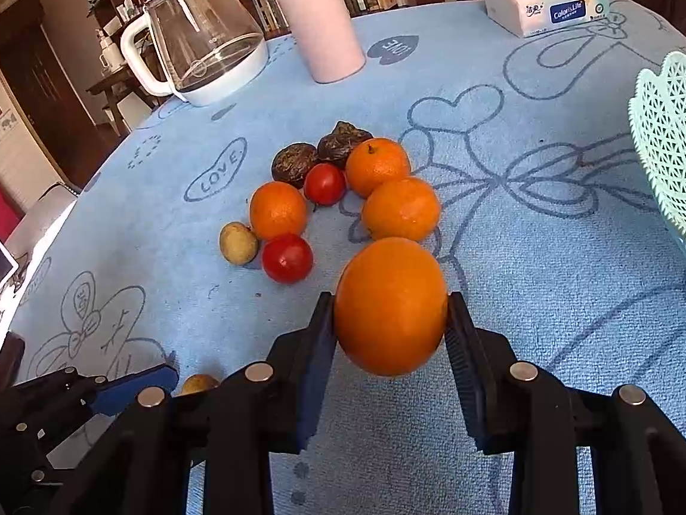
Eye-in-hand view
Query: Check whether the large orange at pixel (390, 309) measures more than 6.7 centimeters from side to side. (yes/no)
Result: No.
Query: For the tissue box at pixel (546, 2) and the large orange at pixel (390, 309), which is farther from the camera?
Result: tissue box
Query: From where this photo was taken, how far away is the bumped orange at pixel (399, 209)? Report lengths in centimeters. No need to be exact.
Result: 19
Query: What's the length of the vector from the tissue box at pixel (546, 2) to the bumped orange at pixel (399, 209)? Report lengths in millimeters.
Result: 292
